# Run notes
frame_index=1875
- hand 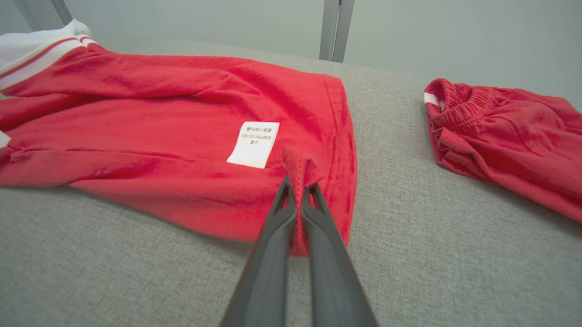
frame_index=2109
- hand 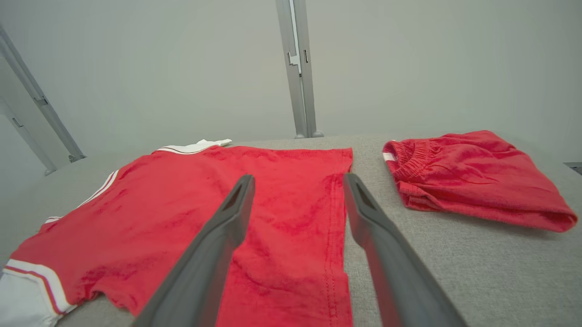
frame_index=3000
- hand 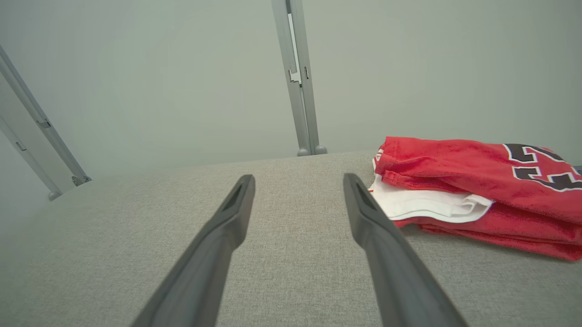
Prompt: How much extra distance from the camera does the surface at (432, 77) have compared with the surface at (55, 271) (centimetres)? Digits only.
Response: 23.4

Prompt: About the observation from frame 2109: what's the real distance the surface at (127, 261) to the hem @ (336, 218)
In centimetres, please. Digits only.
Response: 21.5

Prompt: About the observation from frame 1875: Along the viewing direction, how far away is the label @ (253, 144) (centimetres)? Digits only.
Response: 17.6

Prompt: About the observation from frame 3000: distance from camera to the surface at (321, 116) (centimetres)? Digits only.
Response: 57.2

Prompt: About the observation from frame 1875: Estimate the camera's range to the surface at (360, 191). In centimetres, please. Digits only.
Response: 16.2

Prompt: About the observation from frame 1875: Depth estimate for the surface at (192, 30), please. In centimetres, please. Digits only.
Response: 61.2

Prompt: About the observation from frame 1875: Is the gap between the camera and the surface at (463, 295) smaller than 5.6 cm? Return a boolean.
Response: False

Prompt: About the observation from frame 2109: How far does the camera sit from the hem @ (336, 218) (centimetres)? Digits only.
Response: 24.0

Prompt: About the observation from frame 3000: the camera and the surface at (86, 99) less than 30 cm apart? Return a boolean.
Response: False

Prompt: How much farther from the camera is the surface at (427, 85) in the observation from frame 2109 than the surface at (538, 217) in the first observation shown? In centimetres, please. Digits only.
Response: 37.4

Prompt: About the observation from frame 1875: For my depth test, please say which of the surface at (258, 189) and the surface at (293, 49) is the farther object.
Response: surface at (293, 49)

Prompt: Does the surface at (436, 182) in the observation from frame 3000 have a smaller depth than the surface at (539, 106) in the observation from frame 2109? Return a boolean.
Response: True

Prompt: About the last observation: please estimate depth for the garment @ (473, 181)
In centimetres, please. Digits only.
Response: 21.2

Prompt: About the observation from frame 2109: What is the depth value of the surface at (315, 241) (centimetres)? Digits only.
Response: 21.9

